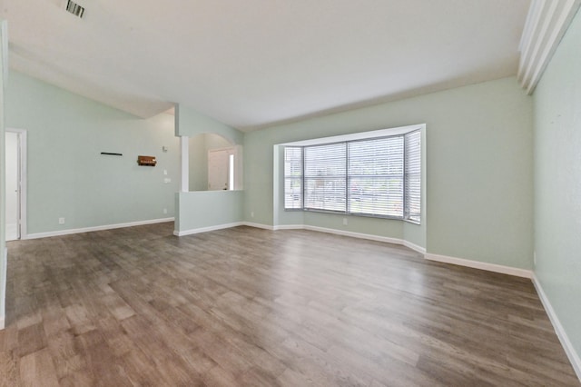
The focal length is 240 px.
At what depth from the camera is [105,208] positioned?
6.00 meters

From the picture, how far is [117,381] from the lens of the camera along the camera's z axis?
4.59ft

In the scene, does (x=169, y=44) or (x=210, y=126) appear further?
(x=210, y=126)

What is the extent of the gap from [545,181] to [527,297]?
1194mm

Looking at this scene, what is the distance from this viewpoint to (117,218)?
621cm

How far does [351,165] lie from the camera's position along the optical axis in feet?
17.3

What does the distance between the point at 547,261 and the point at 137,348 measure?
11.8ft

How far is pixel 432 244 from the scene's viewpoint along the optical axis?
11.9 ft

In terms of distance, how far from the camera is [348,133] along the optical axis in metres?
4.70

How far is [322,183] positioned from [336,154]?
2.46 ft

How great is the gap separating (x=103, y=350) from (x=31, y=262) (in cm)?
320

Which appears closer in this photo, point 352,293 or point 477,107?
point 352,293

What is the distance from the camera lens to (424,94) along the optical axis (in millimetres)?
3691

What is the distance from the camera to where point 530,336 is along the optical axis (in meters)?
1.80

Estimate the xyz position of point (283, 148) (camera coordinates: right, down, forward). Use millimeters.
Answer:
(-176, -1159, 6070)

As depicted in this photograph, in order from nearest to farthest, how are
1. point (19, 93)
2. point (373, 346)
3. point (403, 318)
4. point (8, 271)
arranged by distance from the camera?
1. point (373, 346)
2. point (403, 318)
3. point (8, 271)
4. point (19, 93)

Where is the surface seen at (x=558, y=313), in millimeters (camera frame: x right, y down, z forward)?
(2125, 953, 1864)

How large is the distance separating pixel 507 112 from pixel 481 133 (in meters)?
0.35

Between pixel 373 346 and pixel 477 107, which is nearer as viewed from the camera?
pixel 373 346

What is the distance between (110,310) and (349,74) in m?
3.95

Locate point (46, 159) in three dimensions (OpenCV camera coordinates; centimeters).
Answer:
(-530, -74, 512)

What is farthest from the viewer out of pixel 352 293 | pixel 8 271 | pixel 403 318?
pixel 8 271

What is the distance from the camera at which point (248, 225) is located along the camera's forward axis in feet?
21.4
